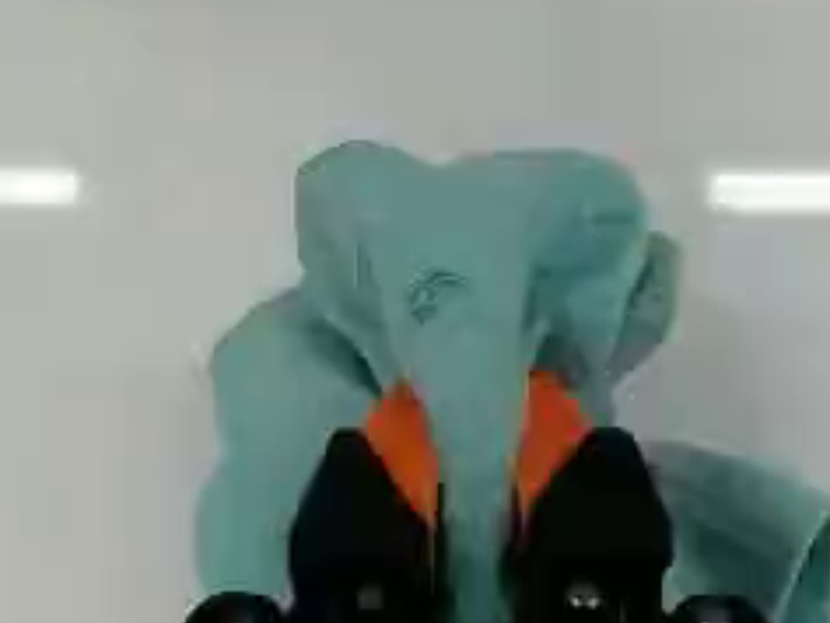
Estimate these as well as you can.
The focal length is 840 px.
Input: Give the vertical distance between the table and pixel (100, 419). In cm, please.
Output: It's 0.0 cm up.
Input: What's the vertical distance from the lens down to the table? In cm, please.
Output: It's 28.6 cm up.
